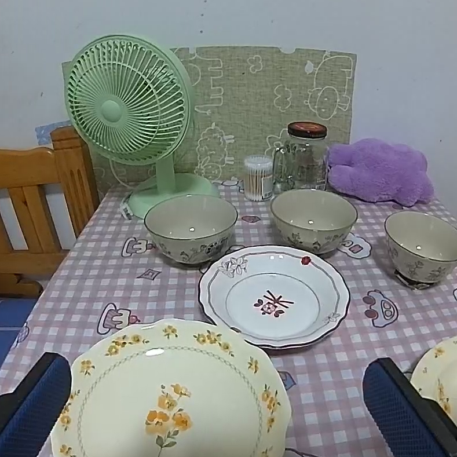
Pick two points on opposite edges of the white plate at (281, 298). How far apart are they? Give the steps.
Physical size ≈ 17.8 cm
Edges: (200, 282), (347, 310)
Size in the image = √((347 − 200)² + (310 − 282)²) = 150 px
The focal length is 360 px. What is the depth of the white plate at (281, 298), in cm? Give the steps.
Depth = focal length × physical size ÷ size in the image = 360 × 17.8 ÷ 150 = 42.7 cm
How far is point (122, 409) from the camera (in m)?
0.313
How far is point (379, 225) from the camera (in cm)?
58.4
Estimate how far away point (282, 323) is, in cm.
40.4
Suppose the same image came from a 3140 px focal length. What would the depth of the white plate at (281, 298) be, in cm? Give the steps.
Depth = focal length × physical size ÷ size in the image = 3140 × 17.8 ÷ 150 = 372.6 cm
